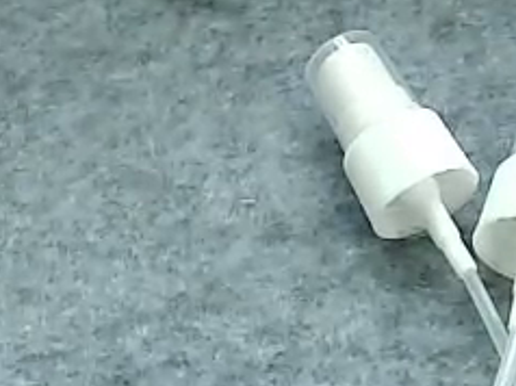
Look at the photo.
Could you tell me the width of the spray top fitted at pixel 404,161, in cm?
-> 1.9 cm.
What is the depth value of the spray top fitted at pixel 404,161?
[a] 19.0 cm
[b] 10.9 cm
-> a
